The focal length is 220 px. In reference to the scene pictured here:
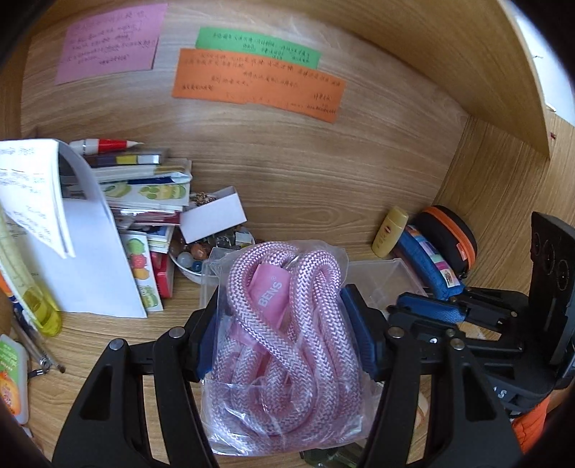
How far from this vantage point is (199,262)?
22.3cm

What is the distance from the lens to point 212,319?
85 mm

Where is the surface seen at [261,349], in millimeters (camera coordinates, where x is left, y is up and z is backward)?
(11, -51, -87)

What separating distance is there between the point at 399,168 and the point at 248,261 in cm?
35.3

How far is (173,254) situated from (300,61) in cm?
26.8

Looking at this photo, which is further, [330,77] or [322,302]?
[330,77]

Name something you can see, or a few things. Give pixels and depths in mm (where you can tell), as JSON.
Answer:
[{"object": "clear plastic bin", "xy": [381, 284]}, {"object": "wall notes", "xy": [259, 83], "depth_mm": 211}]

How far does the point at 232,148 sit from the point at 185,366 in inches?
9.71

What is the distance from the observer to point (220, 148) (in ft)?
0.817

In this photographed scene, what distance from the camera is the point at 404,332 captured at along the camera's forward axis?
71mm

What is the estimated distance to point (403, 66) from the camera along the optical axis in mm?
226

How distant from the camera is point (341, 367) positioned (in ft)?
0.266

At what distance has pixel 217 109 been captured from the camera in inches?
8.55

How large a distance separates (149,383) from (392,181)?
1.509 feet

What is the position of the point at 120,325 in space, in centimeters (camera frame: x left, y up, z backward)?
(18.9, -10.6, -18.1)

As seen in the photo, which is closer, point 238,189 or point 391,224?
point 238,189

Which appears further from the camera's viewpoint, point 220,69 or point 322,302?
point 220,69

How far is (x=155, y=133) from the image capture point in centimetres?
20.7
